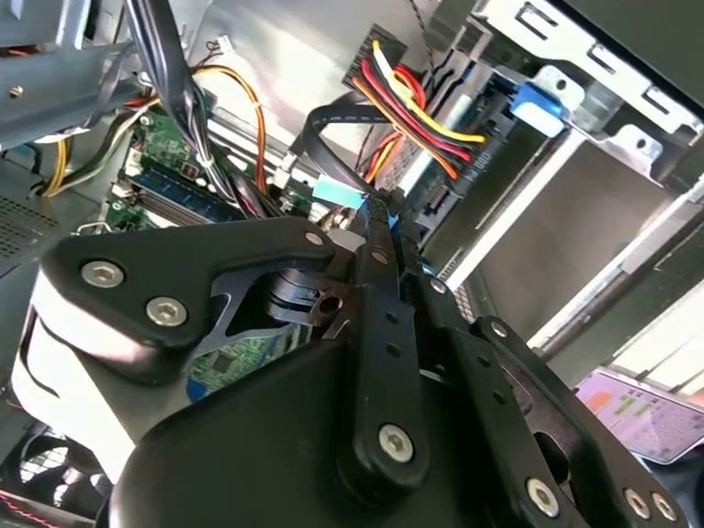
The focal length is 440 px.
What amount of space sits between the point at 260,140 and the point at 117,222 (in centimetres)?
13.9

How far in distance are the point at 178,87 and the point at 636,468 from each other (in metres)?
0.21

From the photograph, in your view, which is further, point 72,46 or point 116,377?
point 72,46

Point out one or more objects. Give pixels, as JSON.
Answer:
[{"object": "wires", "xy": [424, 117]}, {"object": "black wire", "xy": [330, 154]}]

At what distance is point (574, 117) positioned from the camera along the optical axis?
0.484 ft

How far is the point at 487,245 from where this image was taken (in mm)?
172

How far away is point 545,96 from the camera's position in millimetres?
143

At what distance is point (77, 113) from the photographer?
0.21 metres

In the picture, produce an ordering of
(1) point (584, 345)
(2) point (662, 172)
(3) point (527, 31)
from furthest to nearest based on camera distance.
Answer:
(1) point (584, 345)
(2) point (662, 172)
(3) point (527, 31)

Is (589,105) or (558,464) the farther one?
(589,105)

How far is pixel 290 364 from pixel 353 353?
0.01m

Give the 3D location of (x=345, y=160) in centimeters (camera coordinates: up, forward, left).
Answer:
(7.3, 31.3, 0.3)

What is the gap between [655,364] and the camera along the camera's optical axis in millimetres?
394

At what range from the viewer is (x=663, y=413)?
0.41m

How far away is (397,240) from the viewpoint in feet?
0.47

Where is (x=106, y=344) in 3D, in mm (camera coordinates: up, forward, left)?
(-13, 66, 37)

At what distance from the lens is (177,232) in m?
0.09

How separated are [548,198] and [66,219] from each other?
322mm
